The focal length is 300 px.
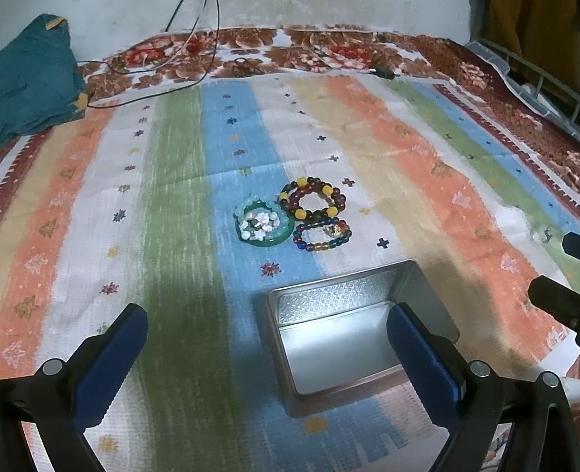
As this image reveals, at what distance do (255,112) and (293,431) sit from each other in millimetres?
546

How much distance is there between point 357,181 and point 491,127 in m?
0.568

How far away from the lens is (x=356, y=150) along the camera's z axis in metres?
0.475

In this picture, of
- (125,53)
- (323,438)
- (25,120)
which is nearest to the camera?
(323,438)

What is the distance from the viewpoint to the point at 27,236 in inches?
12.27

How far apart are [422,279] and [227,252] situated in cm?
20.9

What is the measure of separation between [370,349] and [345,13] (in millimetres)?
1119

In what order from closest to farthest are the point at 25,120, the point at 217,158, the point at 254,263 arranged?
1. the point at 254,263
2. the point at 217,158
3. the point at 25,120

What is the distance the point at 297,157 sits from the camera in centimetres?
45.6

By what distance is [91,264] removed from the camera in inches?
11.70

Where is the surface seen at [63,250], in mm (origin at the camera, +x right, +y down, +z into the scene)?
(-297, 23, 305)

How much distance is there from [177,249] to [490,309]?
38.2cm

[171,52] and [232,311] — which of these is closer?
[232,311]

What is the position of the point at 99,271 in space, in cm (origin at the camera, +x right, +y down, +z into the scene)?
(-22.3, 4.4, 29.2)

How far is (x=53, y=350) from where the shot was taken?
0.216m

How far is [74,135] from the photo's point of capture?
1.621 feet

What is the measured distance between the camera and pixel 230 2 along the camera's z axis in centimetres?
75.1

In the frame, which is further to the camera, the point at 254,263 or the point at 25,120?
the point at 25,120

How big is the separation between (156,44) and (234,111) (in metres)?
0.554

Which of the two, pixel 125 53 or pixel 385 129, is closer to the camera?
pixel 385 129

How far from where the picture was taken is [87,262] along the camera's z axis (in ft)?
0.980

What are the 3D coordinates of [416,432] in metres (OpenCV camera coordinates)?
(0.109, 0.164, 0.189)

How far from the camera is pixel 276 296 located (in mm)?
232
